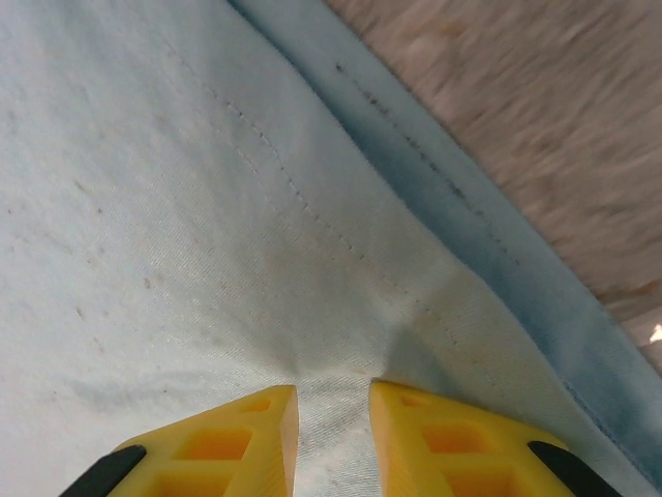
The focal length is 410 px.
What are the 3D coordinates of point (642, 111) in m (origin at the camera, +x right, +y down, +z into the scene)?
(0.040, -0.018, 0.052)

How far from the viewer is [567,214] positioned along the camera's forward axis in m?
0.061

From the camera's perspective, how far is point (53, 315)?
143mm

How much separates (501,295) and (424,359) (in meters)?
0.023

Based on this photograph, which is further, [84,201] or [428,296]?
[84,201]

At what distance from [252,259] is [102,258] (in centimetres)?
5.5

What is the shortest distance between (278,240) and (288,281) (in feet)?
0.033

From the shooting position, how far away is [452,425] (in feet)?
0.234

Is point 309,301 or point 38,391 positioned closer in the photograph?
point 309,301

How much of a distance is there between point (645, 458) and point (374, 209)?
0.222ft

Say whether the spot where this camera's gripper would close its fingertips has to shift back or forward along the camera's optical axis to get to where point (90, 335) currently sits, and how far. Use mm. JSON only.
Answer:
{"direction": "forward", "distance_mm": 46}

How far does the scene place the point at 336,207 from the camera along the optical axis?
2.98 inches

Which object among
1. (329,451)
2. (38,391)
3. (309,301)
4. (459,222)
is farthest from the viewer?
(38,391)

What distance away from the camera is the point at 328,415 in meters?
0.107

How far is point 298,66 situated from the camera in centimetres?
6.7

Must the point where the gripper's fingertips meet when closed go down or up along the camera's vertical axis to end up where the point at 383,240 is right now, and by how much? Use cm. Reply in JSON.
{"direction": "up", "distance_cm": 3.7}

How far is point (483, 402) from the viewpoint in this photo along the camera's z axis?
0.082 meters

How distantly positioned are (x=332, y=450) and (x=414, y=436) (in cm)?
5.5

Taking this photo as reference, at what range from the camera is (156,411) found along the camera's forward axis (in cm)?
14.0

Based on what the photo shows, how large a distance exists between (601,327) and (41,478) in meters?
0.262

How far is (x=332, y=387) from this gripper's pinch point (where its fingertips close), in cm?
0.8

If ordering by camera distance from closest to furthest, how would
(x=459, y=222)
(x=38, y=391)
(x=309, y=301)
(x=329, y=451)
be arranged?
(x=459, y=222) < (x=309, y=301) < (x=329, y=451) < (x=38, y=391)

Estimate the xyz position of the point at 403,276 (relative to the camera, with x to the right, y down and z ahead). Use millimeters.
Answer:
(14, 5, 77)

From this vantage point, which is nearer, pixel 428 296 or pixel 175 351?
pixel 428 296

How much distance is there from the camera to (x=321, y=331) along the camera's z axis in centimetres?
9.3

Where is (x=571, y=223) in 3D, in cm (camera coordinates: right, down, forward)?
(3.7, -0.4, 6.1)

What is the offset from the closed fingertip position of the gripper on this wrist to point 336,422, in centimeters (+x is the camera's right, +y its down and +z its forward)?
(0.0, 1.1, 1.4)
